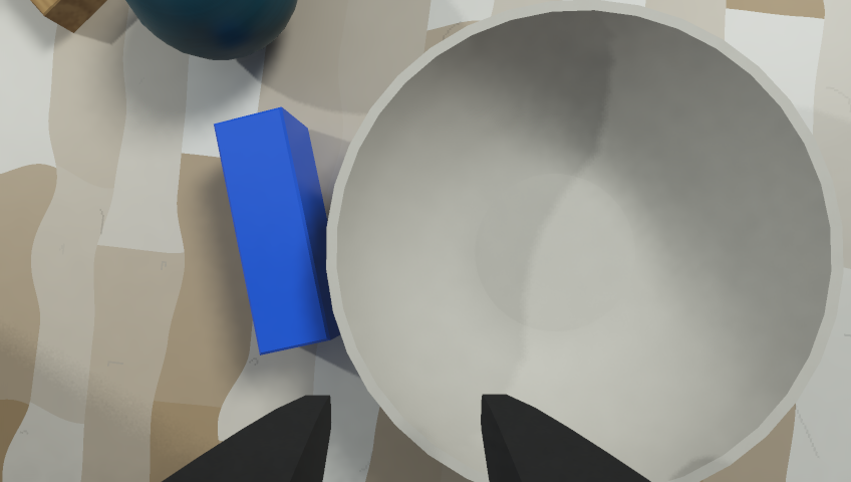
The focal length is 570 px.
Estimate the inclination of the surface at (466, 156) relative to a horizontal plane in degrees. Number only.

36

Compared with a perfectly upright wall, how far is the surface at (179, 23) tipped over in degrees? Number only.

27

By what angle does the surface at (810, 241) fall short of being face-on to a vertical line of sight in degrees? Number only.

77

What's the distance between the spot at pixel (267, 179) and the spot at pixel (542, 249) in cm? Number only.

9

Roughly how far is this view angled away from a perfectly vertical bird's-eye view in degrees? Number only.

6

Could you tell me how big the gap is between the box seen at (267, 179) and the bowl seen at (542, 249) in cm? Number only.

1

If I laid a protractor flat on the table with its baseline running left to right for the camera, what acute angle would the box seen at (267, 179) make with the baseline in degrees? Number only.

77

